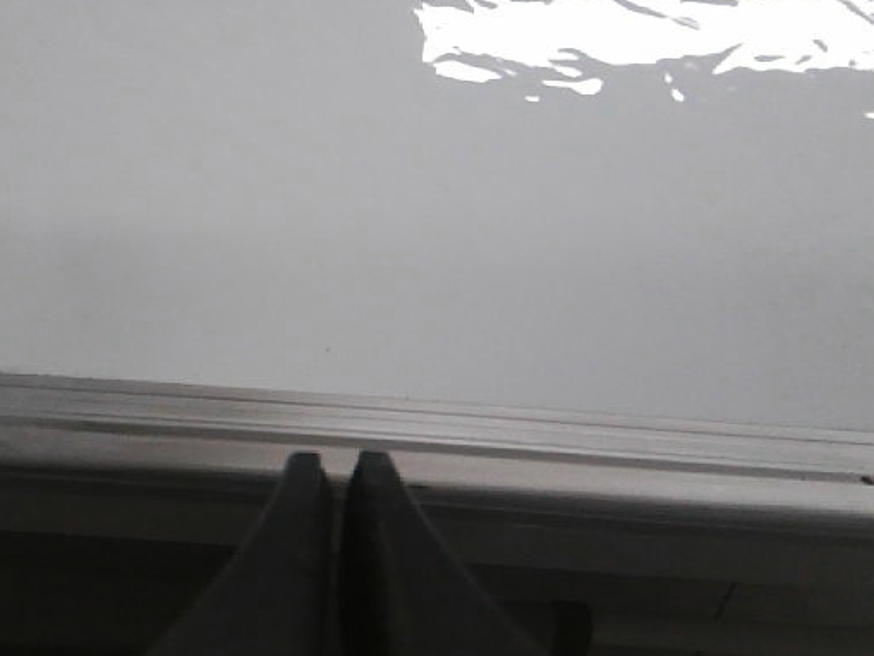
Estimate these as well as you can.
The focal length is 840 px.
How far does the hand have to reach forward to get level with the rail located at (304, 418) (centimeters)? Approximately 6.6 cm.
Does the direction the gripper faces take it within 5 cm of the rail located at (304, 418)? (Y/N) Y
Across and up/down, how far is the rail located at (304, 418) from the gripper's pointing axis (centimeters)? Left: 0.7 cm, down: 2.3 cm.
